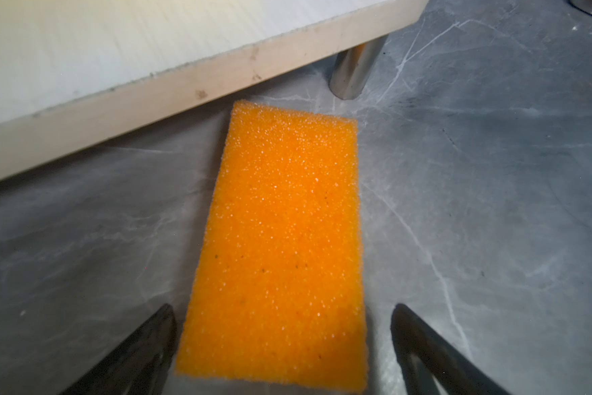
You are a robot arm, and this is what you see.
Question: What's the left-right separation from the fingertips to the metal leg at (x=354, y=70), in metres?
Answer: Right by 0.046 metres.

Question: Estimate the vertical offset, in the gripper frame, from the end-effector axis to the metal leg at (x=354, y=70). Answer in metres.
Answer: Up by 0.086 metres.

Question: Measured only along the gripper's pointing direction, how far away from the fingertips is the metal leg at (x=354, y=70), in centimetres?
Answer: Roughly 9.5 centimetres.

